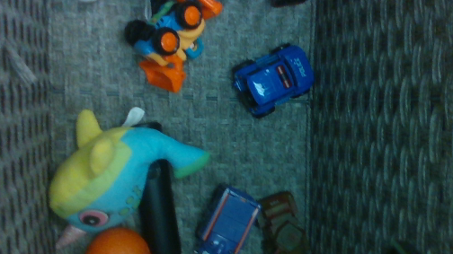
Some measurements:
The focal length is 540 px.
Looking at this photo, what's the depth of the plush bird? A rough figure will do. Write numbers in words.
Fifty-four centimetres.
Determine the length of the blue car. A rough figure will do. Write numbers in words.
Eight centimetres.
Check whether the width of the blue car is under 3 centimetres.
No.
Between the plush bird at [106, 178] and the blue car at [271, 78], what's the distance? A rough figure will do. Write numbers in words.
Twenty centimetres.
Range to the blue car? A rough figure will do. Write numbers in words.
Sixty centimetres.
